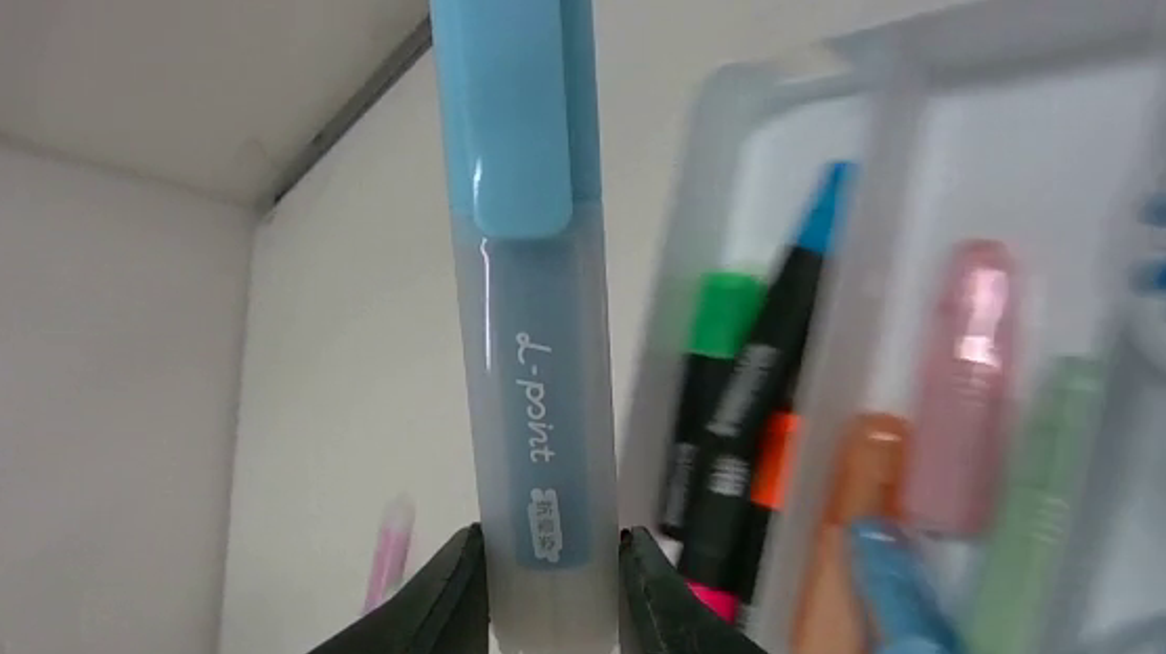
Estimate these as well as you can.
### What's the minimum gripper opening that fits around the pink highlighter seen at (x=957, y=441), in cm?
2.4 cm.

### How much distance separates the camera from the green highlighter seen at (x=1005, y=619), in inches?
8.7 in.

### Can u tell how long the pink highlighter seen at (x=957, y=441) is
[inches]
3.4 in.

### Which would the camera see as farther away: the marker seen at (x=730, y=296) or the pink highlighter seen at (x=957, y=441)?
The marker.

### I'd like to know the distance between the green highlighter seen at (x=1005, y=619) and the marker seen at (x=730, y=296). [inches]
5.7 in.

